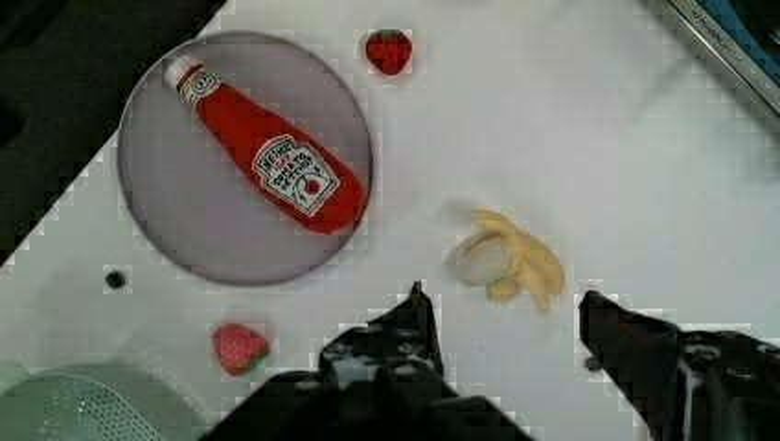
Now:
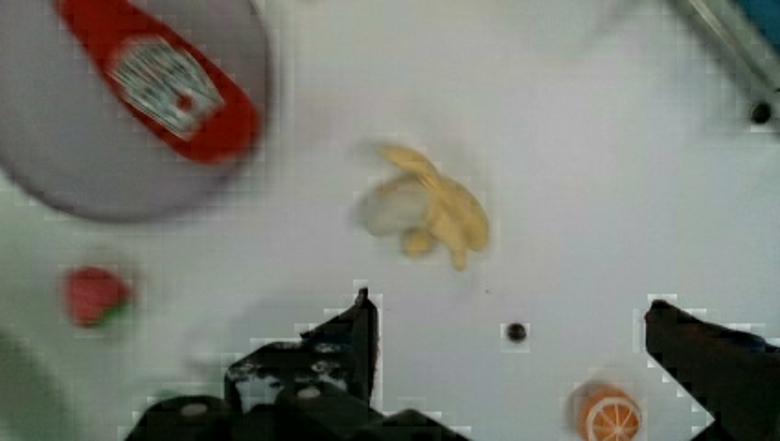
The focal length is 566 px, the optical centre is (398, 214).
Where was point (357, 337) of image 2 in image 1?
on the gripper
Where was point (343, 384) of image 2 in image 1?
on the gripper
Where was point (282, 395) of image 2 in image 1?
on the gripper
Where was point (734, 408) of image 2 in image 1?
on the gripper
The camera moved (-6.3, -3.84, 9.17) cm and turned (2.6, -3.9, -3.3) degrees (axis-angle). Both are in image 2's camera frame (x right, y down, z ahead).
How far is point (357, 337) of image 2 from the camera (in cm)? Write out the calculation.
Match in image 1: it moves with the camera, so can't triangulate
Estimated depth ~ 12.9 cm
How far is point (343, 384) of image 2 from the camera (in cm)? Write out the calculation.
Match in image 1: it moves with the camera, so can't triangulate
Estimated depth ~ 10.8 cm
